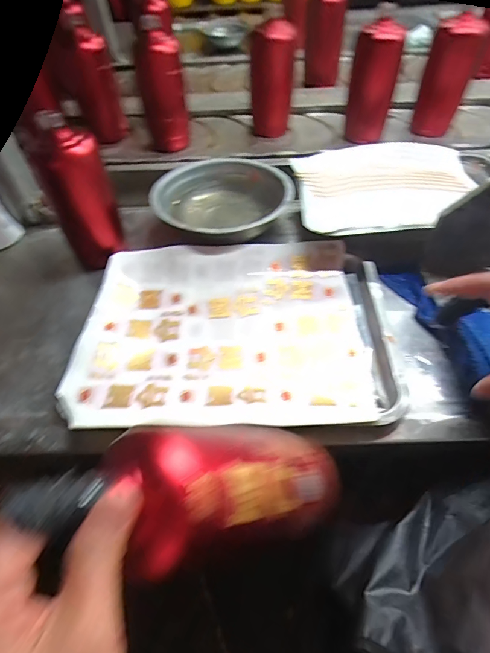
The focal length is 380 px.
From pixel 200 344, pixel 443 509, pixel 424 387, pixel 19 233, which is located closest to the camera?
pixel 443 509

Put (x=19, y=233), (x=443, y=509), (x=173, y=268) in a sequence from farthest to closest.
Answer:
(x=19, y=233) → (x=173, y=268) → (x=443, y=509)

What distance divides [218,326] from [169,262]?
0.127 meters

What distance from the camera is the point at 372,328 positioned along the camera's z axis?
16.54 inches

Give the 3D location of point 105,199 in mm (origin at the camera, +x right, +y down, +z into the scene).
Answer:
(-181, -164, 487)

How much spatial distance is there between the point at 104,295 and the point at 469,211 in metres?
0.442

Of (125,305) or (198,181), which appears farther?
(198,181)

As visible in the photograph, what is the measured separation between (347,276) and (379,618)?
1.165 feet

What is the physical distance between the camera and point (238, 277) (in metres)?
0.494

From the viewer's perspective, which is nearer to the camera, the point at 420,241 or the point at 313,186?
the point at 420,241

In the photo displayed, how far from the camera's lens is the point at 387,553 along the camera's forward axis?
319mm

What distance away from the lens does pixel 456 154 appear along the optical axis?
583 mm

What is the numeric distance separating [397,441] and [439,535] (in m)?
0.081

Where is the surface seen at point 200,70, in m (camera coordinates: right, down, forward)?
(-0.111, -0.633, 0.934)

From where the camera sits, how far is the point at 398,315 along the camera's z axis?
17.91 inches

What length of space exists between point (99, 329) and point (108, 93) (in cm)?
50.3

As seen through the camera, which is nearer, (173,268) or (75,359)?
(75,359)

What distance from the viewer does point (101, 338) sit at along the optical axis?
0.421m

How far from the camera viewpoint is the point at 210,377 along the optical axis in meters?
0.395

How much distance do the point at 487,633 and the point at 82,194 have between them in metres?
0.526

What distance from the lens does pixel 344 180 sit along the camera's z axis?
565mm

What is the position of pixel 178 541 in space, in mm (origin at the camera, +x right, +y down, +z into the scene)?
(-33, 107, 187)

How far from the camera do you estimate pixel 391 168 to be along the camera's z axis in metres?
0.575
